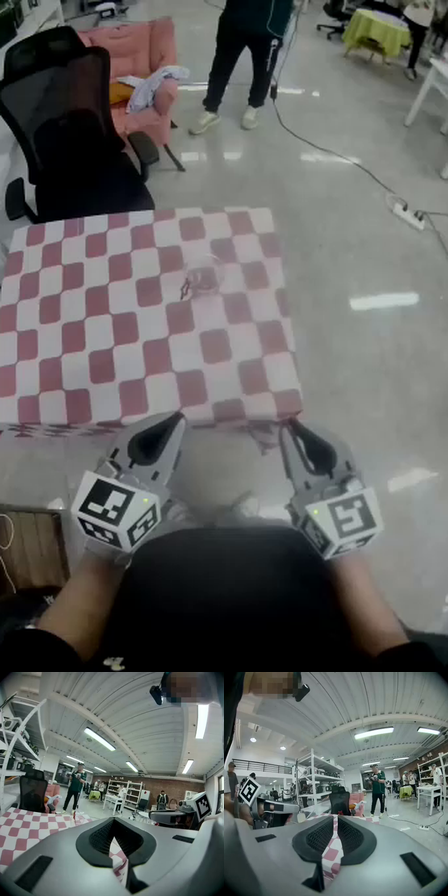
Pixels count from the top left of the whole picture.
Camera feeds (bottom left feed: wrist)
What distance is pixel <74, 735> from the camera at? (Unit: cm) 232.1 cm
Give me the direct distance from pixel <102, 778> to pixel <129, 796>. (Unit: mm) 2846 mm
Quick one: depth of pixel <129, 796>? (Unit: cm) 481.1 cm
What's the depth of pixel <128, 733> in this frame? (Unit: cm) 175.1 cm
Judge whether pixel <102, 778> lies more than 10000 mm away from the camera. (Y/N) N
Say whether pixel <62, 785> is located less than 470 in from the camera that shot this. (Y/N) Y
